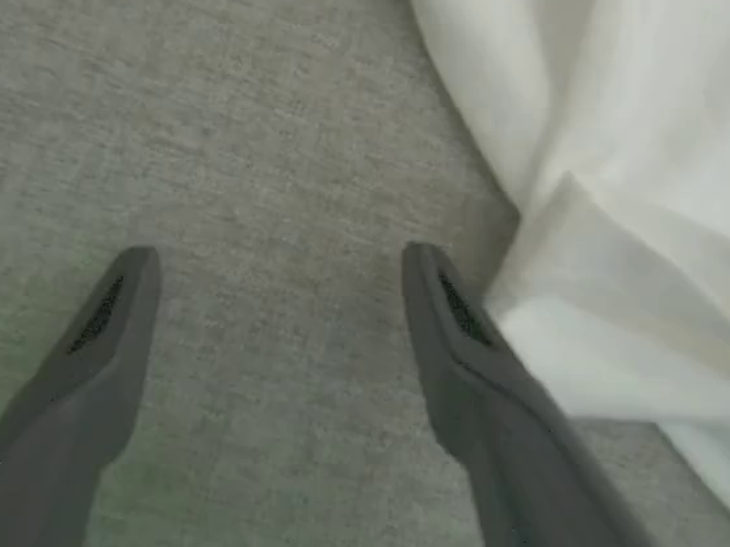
Input: Please report the distance between the lens and pixel (357, 144). Tell me briefly.
Output: Its depth is about 0.147 m.
Input: Depth of pixel (116, 20) from the viewer? Tell me briefly.
Output: Looks like 0.124 m.
Input: whether pixel (496, 386) is farther from the viewer than pixel (468, 59)
Yes or no?
Output: No.
Input: For my depth test, please say which of pixel (561, 449) and pixel (640, 24) is the farther object. Tell me briefly.
Output: That's pixel (640, 24).
Input: Depth reading at pixel (63, 480)? Tell me briefly.
Output: Somewhere near 0.066 m.
